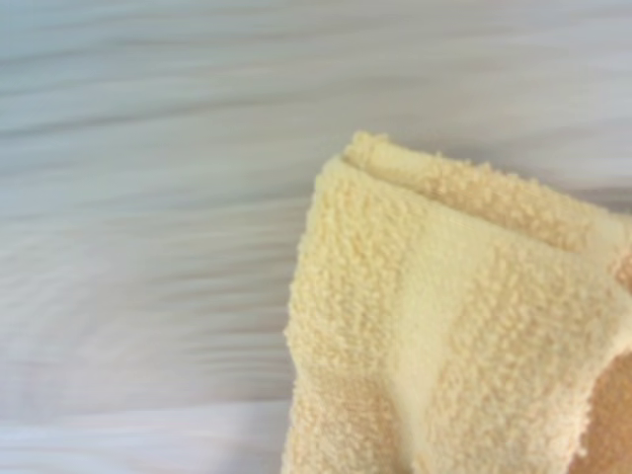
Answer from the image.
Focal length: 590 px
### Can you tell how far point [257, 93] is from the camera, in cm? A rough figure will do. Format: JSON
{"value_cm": 17}

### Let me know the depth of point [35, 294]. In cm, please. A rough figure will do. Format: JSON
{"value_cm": 17}

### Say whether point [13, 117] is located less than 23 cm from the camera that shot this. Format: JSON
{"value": true}

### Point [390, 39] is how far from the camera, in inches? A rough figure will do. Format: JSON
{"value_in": 6}

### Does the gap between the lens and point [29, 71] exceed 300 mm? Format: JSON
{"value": false}

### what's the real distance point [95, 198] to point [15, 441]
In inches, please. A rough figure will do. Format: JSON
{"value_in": 3}

